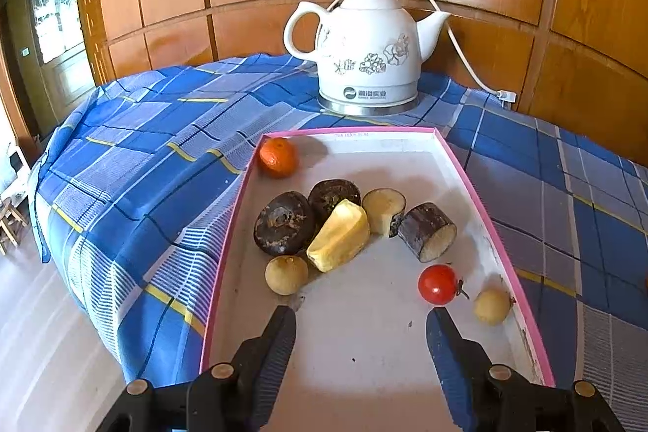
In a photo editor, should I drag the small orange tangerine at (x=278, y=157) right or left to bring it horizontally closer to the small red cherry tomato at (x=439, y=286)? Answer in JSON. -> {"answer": "right"}
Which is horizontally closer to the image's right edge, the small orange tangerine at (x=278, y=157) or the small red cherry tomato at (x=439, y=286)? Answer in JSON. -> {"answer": "the small red cherry tomato"}
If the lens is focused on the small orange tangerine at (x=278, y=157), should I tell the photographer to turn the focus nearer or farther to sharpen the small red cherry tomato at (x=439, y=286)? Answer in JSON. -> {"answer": "nearer"}
